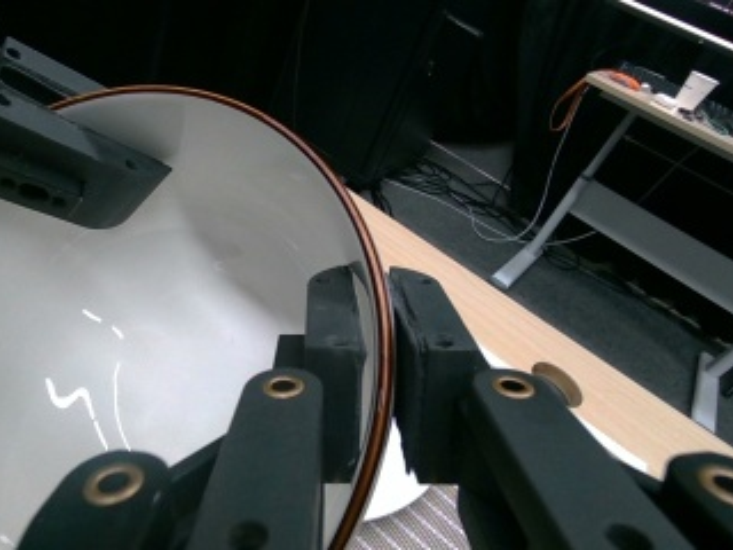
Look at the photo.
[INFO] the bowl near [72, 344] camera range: 5.5 in
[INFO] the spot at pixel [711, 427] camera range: 65.2 in
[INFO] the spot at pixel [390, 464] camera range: 12.4 in
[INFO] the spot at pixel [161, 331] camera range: 5.6 in
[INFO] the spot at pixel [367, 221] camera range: 22.0 in
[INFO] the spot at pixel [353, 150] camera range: 69.3 in
